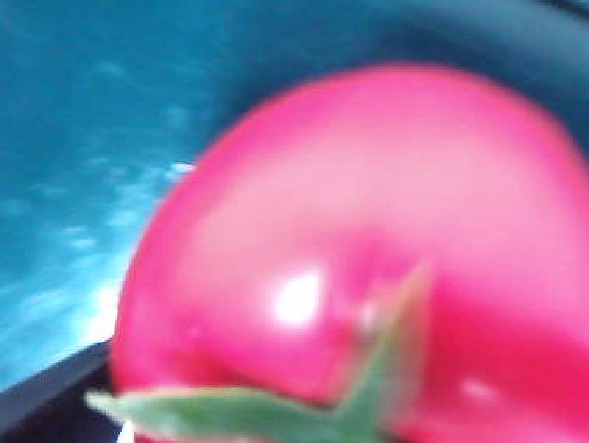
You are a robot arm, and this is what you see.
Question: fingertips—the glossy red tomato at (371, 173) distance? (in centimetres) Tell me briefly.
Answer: 4.9 cm in a straight line.

